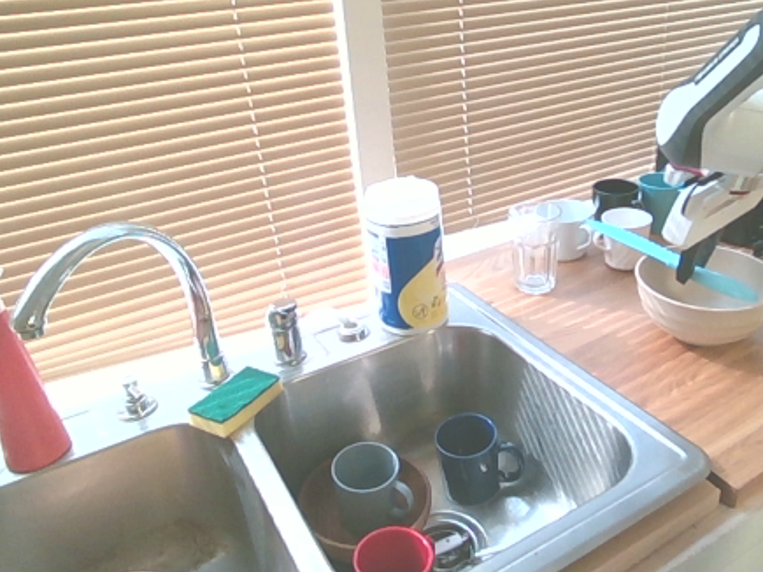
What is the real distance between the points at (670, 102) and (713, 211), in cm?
19.8
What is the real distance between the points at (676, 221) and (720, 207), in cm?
7.4
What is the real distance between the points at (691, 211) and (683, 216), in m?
0.013
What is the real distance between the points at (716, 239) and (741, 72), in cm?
38.5
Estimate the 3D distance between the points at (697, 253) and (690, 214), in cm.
11.5
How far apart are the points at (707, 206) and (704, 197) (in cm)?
1.4
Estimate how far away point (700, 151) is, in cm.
74.2
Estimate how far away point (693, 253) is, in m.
0.949
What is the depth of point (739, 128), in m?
0.727
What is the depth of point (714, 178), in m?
0.857
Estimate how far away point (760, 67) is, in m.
0.608
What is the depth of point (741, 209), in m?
0.943
